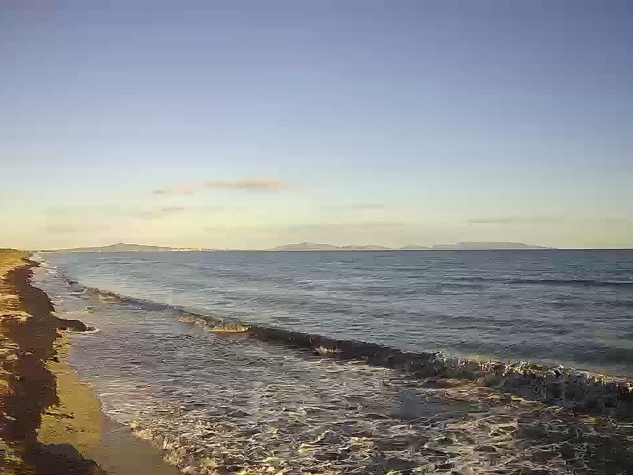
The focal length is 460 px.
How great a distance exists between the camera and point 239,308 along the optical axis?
1319 inches

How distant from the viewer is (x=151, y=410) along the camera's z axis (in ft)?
38.6

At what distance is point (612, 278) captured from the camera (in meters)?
54.6

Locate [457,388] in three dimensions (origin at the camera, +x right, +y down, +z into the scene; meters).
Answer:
(4.35, 4.63, 13.88)

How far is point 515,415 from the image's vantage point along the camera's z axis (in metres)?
11.4

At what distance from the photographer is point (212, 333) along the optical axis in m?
23.6

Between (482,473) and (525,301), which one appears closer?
(482,473)

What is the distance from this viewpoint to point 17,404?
10997 mm

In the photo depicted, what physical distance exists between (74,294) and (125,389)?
1271 inches

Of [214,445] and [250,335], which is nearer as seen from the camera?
[214,445]

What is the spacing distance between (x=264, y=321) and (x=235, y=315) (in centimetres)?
363

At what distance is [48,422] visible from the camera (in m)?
10.2

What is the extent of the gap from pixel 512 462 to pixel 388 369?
25.2 ft

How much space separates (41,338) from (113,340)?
275 cm

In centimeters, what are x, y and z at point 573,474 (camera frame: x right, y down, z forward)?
(471, 434, 818)

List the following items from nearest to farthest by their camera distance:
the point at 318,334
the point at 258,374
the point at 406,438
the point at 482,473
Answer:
the point at 482,473 < the point at 406,438 < the point at 258,374 < the point at 318,334

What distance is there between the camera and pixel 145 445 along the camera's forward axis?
9.48 metres

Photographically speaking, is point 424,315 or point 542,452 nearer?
point 542,452

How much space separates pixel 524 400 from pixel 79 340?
18.1 m

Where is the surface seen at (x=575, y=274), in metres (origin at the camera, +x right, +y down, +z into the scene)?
(35.82, 5.19, 61.60)

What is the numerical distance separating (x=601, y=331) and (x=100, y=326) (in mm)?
25379

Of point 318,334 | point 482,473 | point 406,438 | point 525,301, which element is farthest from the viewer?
point 525,301

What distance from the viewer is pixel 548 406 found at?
39.4 feet
